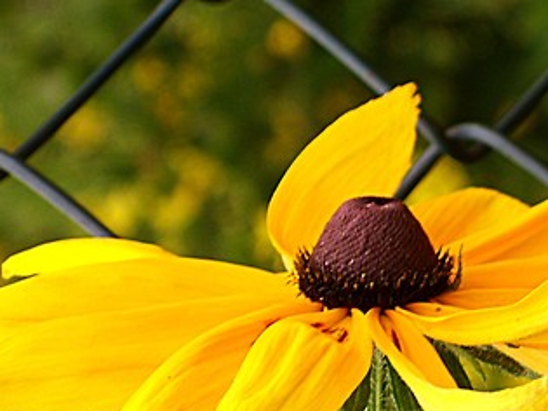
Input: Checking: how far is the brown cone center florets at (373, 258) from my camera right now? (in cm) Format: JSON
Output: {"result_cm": 29.8}
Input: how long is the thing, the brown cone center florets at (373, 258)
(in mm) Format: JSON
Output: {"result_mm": 18}
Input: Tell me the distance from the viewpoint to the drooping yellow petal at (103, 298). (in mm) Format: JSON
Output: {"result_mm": 294}
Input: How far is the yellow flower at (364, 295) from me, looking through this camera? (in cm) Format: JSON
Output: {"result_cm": 29.9}
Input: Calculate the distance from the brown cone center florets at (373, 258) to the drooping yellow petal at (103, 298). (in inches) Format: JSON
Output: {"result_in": 1.2}
